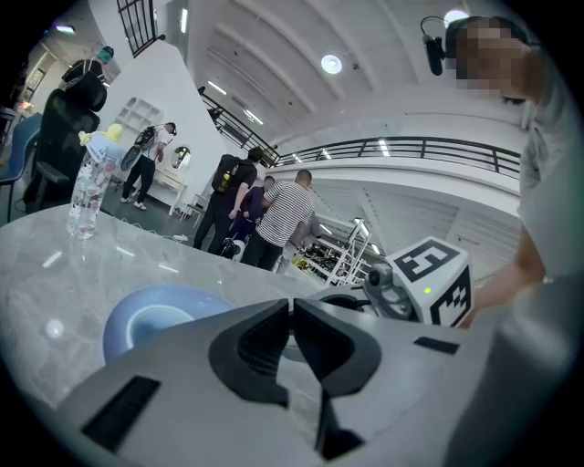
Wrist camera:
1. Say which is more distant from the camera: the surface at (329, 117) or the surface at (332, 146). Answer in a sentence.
The more distant is the surface at (329, 117).
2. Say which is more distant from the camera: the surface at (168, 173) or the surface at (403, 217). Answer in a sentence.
The more distant is the surface at (403, 217).
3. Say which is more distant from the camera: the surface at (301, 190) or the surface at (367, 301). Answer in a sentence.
The more distant is the surface at (301, 190).
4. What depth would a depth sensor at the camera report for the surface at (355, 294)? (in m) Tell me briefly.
Maybe 0.15 meters.
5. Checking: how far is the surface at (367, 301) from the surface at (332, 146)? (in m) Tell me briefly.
4.21 meters
